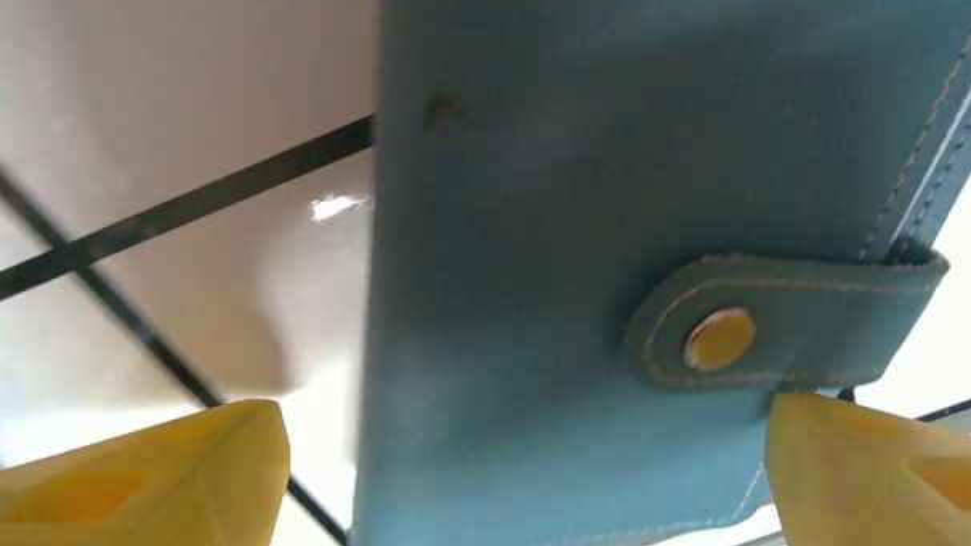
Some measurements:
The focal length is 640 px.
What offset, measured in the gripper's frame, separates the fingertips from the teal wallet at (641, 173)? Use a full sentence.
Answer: Relative to the jaws and in their own frame, the teal wallet at (641, 173) is 1.3 centimeters right, 4.2 centimeters up and 0.2 centimeters back.
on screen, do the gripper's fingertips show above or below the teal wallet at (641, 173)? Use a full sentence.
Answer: The gripper's fingertips appear below the teal wallet at (641, 173) in the image.
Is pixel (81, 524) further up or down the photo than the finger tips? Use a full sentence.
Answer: In the photo, pixel (81, 524) appears further down.
